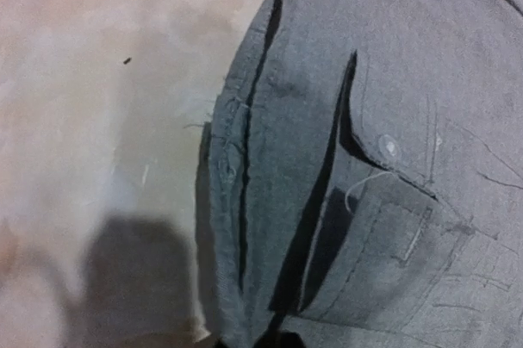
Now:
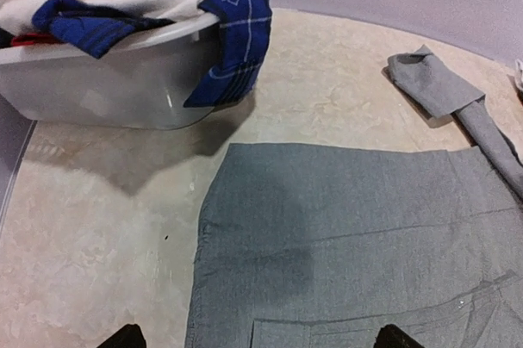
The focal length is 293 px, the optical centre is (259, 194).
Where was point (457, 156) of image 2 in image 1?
out of view
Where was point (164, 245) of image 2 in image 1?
[118, 77]
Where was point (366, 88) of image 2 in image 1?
out of view
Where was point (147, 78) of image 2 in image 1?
out of view
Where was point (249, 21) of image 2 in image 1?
out of view
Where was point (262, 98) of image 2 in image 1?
out of view
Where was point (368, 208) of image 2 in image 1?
[485, 118]
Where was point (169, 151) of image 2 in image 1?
out of view
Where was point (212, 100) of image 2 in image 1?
out of view
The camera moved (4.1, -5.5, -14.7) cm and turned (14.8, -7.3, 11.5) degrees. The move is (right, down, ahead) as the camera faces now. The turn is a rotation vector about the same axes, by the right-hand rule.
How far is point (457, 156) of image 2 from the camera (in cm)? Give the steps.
Match in image 1: out of view, so can't triangulate
Estimated depth ≈ 31.9 cm
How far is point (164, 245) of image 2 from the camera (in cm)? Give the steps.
Match in image 1: (118, 77)
Lens distortion: too large to triangulate
Estimated depth ≈ 25.8 cm
